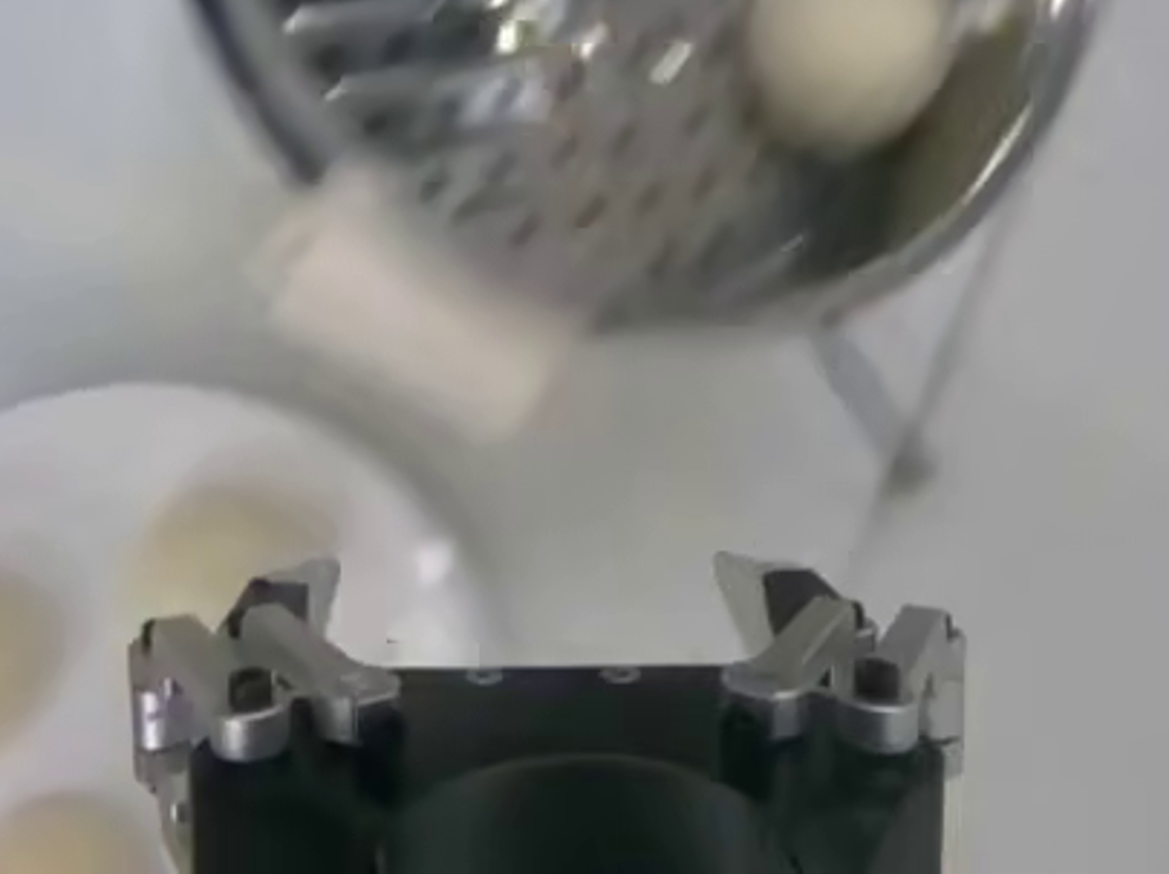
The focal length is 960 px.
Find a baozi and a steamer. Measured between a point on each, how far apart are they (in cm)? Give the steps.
Baozi: pixel (847, 33), depth ≈ 31.6 cm
Steamer: pixel (425, 76), depth ≈ 30.5 cm
Gap in the image plane ≈ 14.0 cm
Depth gap = 31.6 - 30.5 = 1.1 cm
Distance = sqrt(gap in the image plane^2 + depth gap^2) = sqrt(14.0^2 + 1.1^2) = 14.0 cm
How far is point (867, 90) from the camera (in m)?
0.32
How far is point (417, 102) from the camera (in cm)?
30.5
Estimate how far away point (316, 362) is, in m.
0.44
